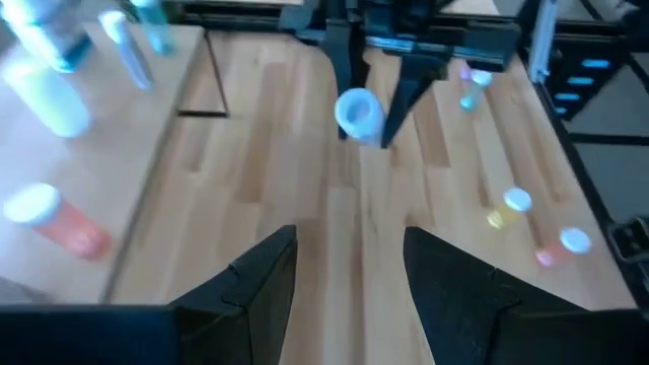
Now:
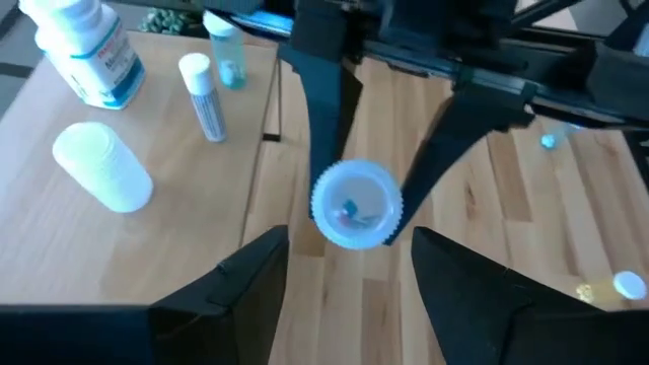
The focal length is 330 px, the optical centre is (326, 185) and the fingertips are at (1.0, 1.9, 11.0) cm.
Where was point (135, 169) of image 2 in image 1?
[74, 99]
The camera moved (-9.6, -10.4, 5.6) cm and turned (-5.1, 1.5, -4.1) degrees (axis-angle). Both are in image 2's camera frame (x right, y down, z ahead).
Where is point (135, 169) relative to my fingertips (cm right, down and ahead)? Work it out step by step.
Same point in image 1: (74, 99)
Lens distortion: small
Without the rotation = (74, 99) rotated by (5.1, -1.5, 4.1) degrees = (60, 45)
Parallax in y = 45 - 169 = -124 px
Pixels from centre = 45 - 185 = -140 px
Depth = (focal length * move down - pixels from centre * move ahead) / parallax = (330 * (-10.4) - (-140) * 5.6) / (-124) = (-3432 - (-784)) / (-124) = -2648 / (-124) = 21.4 cm
Right of the camera ~ -12.6 cm
Down from the camera ~ -1.0 cm
From the fingertips = (right, down, depth) - fingertips = (-12.6, -1.0, 21.4) - (1.0, 1.9, 11.0) = (-13.6, -2.9, 10.4) cm
Is that point where the fingertips would close? no
